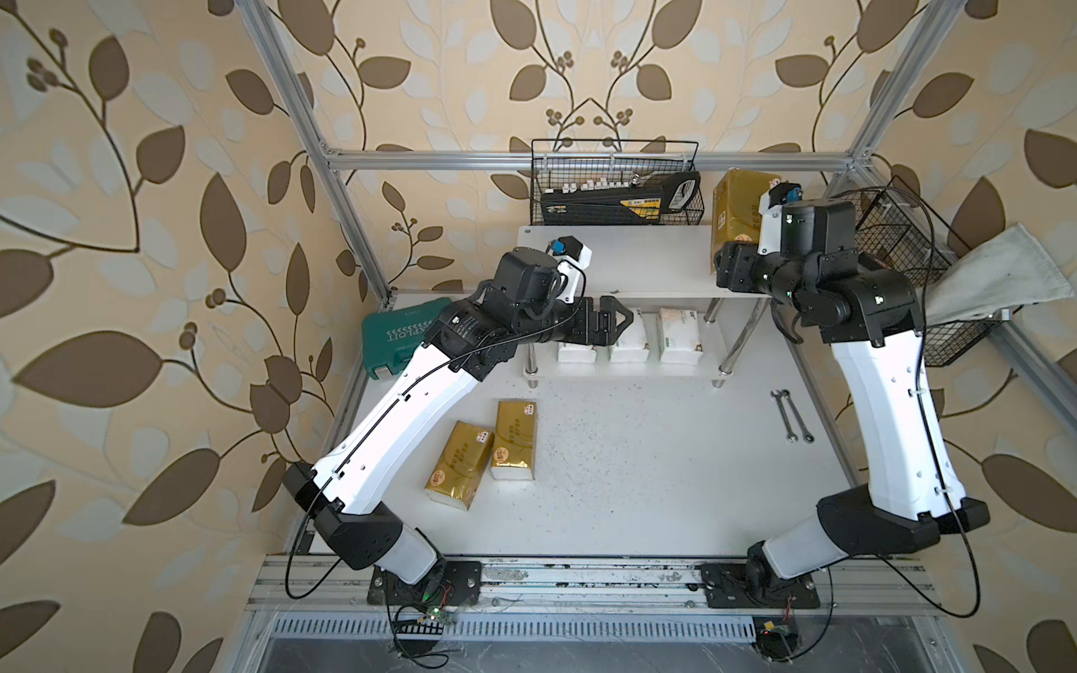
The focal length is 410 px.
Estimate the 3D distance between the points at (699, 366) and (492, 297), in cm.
65.8
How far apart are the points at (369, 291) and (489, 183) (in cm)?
50.0
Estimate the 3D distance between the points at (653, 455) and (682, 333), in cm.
29.3
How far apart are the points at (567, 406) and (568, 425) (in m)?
0.051
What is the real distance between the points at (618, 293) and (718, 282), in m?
0.194
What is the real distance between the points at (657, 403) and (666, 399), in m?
0.024
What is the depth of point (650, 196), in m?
0.806
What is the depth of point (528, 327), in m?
0.507
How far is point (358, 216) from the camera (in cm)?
107.8
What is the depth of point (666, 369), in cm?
98.8
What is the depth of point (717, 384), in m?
1.023
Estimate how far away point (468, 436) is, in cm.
87.5
